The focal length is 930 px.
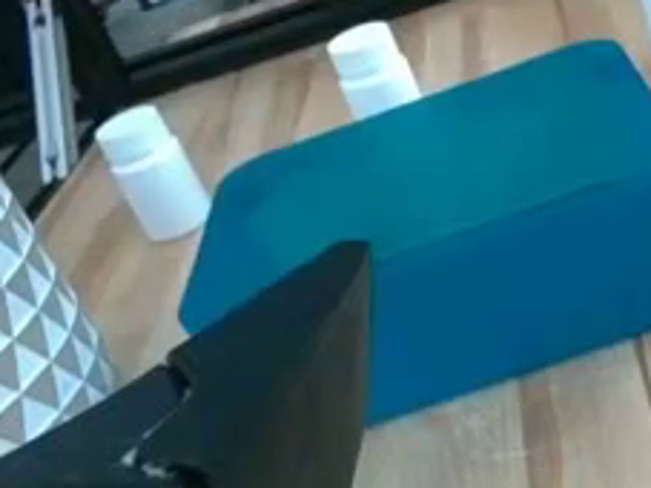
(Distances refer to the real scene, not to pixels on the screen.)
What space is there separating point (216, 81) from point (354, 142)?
40.0 cm

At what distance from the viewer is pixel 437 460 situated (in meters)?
0.326

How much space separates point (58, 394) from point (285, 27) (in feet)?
1.497

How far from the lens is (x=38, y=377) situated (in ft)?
1.230

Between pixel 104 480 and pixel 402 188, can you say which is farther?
pixel 402 188

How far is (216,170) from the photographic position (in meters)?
0.619

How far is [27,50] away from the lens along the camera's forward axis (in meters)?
0.841

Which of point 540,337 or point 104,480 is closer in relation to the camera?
point 104,480

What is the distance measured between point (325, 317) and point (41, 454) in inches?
1.07

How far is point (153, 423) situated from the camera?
0.069 metres

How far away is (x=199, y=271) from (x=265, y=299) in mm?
274

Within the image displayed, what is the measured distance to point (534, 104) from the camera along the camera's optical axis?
0.361 meters

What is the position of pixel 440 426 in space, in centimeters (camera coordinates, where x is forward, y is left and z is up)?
(34.0, -4.2, -6.4)

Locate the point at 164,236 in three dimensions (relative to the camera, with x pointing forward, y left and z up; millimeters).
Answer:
(559, 88, 6)

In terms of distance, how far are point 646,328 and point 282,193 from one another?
154 millimetres

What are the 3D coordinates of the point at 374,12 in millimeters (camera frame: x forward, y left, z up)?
(742, -40, 186)

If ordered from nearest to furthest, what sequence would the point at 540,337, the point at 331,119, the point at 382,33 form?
the point at 540,337
the point at 382,33
the point at 331,119

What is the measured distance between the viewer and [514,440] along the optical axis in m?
0.317

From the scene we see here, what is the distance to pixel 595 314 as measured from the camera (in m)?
0.324

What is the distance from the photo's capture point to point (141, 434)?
0.068 m

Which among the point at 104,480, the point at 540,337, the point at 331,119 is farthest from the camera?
the point at 331,119

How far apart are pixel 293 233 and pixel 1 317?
0.107m

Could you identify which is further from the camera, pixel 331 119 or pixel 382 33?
pixel 331 119
